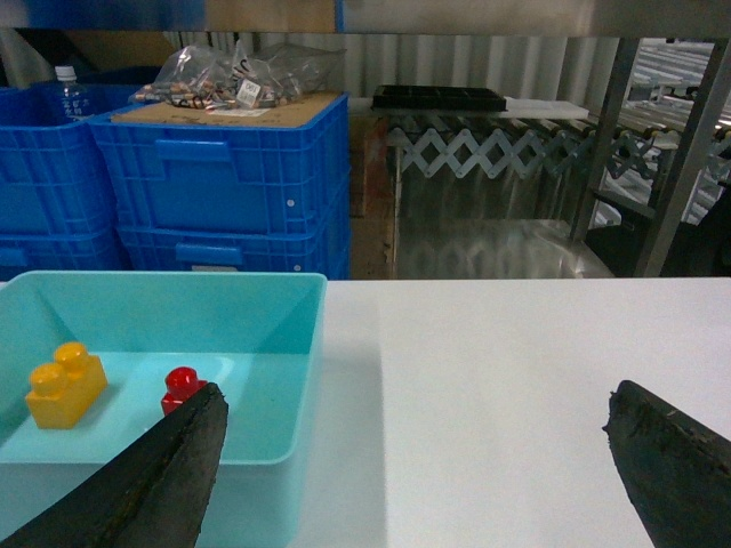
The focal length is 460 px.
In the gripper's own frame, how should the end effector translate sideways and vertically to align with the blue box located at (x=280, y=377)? 10.9 cm left; 25.3 cm down
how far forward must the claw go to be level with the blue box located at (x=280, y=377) 28.7 cm
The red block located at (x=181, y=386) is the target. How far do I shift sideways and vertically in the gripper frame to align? 17.4 cm left; 20.0 cm down
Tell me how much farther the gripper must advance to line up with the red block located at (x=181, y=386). 21.5 cm
